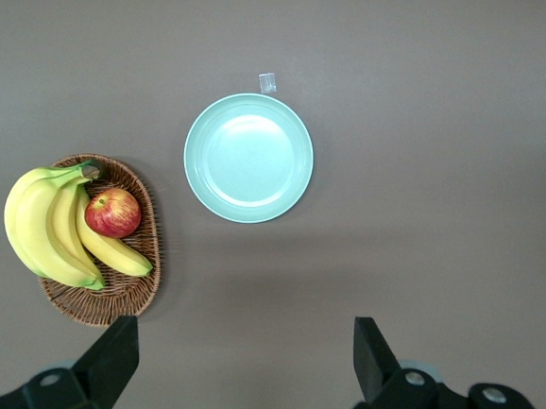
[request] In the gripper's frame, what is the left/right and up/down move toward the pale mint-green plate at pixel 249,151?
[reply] left by 0.9 in, up by 3.2 in
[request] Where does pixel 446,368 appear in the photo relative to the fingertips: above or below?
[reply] below
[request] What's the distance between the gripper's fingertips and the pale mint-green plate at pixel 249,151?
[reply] 16.8 in
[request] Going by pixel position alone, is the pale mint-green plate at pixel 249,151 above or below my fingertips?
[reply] above
